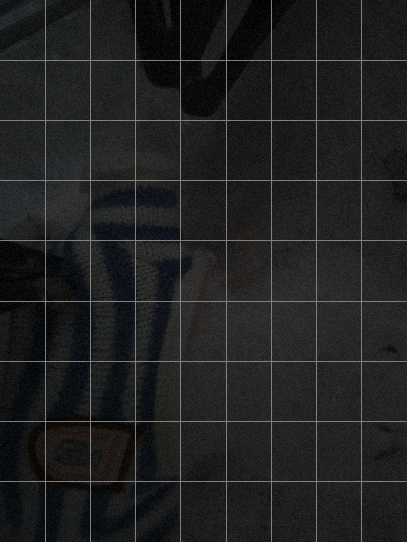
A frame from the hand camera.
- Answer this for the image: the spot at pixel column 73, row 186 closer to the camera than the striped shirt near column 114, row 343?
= no
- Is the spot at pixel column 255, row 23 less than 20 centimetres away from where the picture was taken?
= yes
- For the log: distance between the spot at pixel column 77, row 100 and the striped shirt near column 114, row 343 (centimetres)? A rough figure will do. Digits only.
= 21
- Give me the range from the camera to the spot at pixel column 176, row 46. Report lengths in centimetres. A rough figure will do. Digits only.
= 8
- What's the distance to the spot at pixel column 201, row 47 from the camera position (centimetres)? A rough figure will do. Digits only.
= 8
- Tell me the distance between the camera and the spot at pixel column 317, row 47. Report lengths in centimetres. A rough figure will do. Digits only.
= 28
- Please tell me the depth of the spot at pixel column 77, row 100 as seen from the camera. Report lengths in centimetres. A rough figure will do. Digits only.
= 18
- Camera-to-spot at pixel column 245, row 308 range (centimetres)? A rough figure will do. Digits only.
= 11
